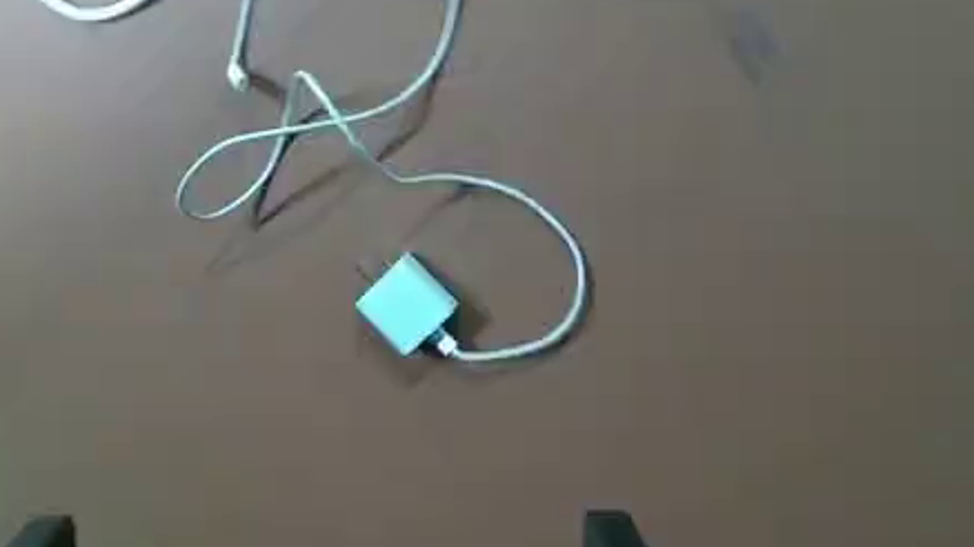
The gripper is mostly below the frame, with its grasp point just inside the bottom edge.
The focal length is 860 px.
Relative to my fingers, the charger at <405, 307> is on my right.
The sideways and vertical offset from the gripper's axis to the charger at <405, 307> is 19 millimeters to the right and 34 millimeters down.
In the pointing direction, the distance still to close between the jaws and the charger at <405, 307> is 331 millimeters.
